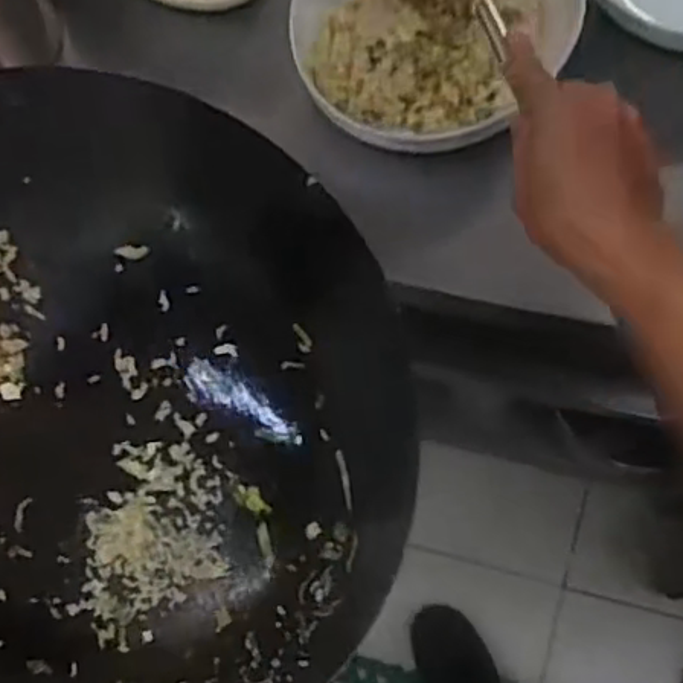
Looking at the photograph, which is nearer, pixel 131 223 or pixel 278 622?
pixel 278 622

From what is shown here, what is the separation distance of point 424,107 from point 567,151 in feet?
0.639

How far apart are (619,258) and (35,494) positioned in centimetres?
40.9

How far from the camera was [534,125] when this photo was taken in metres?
0.580

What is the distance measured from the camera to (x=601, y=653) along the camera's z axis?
137.5 cm

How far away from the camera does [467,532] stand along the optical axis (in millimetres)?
1467

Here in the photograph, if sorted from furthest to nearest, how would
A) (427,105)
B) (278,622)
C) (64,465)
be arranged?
(427,105) > (64,465) > (278,622)

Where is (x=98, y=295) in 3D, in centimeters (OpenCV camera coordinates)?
(-17.6, -3.2, 62.3)

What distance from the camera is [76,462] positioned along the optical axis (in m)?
0.603

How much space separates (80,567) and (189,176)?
11.00 inches

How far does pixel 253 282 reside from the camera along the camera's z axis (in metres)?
0.613

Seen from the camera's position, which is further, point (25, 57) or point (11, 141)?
point (25, 57)

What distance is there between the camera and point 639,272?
0.506 meters

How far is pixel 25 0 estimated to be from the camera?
31.87 inches

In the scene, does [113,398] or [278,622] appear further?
[113,398]

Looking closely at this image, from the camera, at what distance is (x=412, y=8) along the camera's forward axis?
28.31 inches

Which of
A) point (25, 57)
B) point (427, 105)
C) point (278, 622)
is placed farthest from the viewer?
point (25, 57)

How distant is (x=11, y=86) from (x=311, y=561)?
0.362 m

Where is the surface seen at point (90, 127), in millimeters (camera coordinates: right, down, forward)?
(-168, -138, 592)

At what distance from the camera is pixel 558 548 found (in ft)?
4.714

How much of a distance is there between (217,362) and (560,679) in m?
1.037

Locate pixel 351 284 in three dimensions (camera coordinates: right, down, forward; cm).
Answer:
(0.5, -3.4, 57.9)

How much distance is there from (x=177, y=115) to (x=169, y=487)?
24.9 cm
